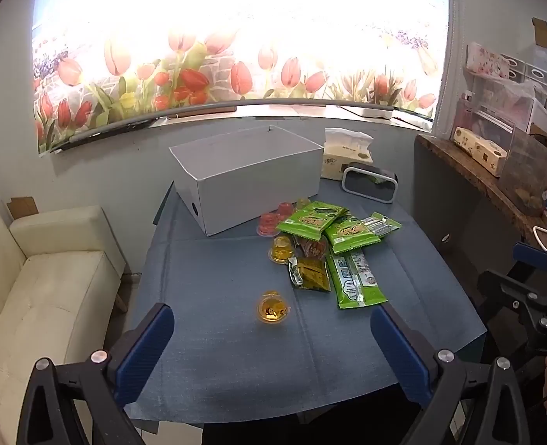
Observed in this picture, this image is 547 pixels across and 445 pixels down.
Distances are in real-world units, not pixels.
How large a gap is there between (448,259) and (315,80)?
4.382 ft

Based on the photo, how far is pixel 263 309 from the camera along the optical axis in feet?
0.98

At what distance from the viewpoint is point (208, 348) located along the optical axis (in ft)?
0.90

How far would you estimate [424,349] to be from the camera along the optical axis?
2.57 inches

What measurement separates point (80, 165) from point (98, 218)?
0.708 feet

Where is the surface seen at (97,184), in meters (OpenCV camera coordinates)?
(-0.651, -0.148, 0.705)

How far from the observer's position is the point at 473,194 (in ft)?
3.23

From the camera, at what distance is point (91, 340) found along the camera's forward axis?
0.55 m

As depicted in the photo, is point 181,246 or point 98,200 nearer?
point 181,246

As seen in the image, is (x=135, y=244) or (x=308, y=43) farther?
(x=135, y=244)

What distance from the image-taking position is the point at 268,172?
443 millimetres

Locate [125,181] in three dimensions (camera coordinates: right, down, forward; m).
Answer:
(-0.524, -0.153, 0.724)

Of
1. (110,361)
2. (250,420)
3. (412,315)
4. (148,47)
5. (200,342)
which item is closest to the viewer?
(110,361)

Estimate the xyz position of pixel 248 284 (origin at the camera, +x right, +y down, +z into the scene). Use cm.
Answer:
(-3.8, 9.5, 35.9)

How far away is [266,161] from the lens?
1.398 feet

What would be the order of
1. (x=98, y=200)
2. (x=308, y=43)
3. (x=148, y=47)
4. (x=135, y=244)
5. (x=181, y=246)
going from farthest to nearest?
(x=135, y=244) → (x=98, y=200) → (x=308, y=43) → (x=148, y=47) → (x=181, y=246)

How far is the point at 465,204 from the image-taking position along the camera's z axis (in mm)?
1026

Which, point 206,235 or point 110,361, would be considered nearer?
point 110,361

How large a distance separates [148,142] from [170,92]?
18.9cm

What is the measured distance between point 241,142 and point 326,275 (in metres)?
0.41

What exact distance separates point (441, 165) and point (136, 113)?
46.33 inches

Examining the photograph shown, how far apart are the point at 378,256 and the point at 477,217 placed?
4.024 feet

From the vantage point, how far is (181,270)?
1.227 ft
